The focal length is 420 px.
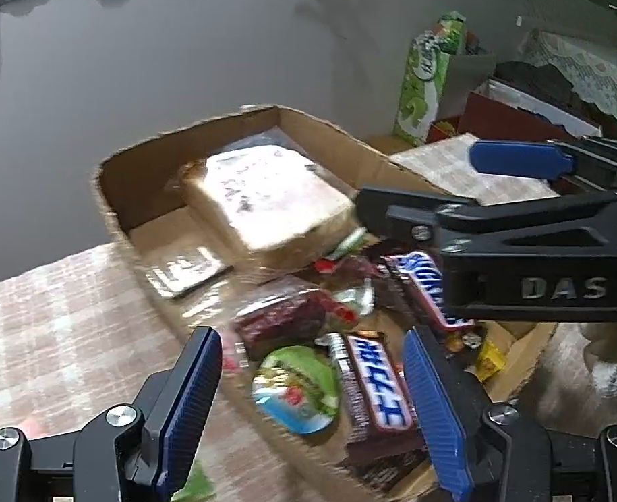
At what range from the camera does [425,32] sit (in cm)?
75.8

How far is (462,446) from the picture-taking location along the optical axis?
7.2cm

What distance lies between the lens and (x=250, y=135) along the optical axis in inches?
12.10

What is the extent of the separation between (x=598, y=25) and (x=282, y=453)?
67.15 inches

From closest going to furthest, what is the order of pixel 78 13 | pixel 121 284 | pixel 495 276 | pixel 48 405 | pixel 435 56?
pixel 495 276 → pixel 48 405 → pixel 121 284 → pixel 78 13 → pixel 435 56

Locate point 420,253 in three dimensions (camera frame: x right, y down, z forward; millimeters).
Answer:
(59, 2, 215)

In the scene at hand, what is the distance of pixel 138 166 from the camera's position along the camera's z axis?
10.17 inches

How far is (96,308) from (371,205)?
0.606 ft

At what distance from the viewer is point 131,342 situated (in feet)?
0.714

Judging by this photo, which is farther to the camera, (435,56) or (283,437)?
(435,56)

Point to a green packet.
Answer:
(189,488)

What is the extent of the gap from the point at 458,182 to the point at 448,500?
286 millimetres

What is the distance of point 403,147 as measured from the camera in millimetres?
911

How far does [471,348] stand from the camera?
0.193 m

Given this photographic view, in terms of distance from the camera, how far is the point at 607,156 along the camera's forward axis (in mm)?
135

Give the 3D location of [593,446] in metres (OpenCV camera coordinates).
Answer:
(0.060, 0.042, 0.065)

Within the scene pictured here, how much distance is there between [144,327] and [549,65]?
117.5cm

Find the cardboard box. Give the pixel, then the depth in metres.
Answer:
(132, 178), 0.260 metres
